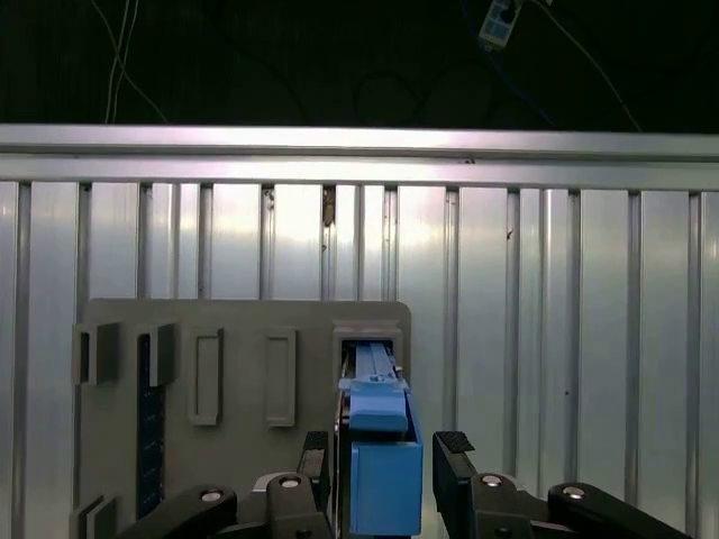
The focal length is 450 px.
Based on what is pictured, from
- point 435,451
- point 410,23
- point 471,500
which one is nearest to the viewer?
point 471,500

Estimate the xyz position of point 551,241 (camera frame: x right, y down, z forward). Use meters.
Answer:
(0.126, -0.021, 0.289)

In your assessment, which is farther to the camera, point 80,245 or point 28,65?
point 28,65

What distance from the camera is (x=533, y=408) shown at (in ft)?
0.945

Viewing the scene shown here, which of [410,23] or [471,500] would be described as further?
[410,23]

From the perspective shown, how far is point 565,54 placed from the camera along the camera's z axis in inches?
43.90

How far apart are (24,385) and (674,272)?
1.418 feet

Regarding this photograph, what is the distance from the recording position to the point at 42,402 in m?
0.287

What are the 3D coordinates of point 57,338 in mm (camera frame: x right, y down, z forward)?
(-195, 42, 288)

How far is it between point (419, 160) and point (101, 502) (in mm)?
293

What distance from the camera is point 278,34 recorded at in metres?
1.111

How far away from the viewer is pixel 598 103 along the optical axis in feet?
3.666

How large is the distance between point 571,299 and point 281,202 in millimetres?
199

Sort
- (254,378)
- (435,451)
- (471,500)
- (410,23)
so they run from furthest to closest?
(410,23) → (254,378) → (435,451) → (471,500)

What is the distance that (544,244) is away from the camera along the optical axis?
0.954 ft

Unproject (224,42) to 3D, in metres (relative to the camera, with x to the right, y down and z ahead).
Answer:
(-0.334, -0.586, 1.114)

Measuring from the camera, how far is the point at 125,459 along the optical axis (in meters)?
0.279

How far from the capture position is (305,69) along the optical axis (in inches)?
43.71

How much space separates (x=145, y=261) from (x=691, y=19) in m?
1.436

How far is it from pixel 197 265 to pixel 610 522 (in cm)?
25.6

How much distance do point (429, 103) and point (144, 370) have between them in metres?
1.027

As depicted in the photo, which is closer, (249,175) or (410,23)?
(249,175)

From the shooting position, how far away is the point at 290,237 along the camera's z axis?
0.289m
